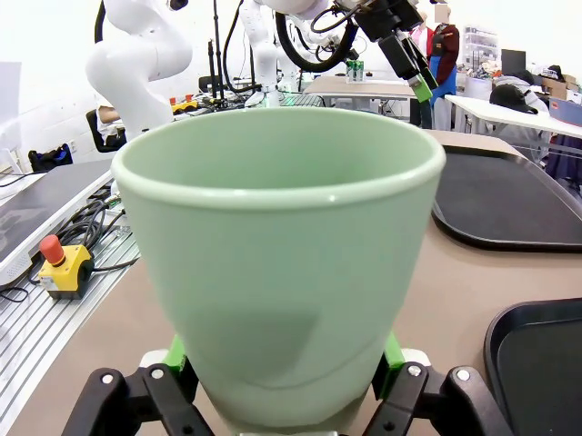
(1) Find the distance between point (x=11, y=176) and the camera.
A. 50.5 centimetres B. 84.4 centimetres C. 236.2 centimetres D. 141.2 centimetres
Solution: B
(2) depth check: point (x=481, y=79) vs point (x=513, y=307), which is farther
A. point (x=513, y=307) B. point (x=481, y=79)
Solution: B
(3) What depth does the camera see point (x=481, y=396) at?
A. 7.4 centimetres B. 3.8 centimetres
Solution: A
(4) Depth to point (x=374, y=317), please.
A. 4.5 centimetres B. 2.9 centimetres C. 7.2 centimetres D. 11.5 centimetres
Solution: C
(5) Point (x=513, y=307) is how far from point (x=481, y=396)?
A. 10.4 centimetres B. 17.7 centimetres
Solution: B
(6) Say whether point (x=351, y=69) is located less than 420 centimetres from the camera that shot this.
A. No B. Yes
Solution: B
